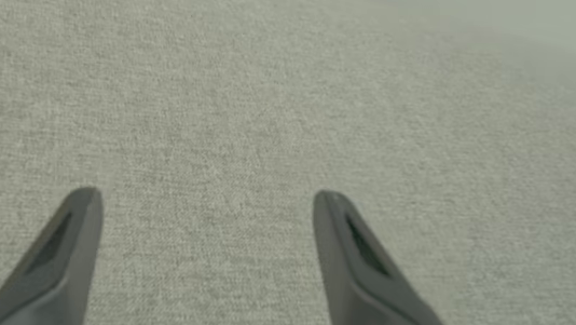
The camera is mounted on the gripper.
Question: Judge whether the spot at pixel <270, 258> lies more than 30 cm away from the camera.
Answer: no

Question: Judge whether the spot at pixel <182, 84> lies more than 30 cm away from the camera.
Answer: no

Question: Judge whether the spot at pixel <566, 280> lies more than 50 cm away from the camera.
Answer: no

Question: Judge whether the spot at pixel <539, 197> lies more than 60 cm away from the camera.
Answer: no

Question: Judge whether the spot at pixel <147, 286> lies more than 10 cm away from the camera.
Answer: yes

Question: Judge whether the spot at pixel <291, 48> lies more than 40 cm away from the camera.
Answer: no

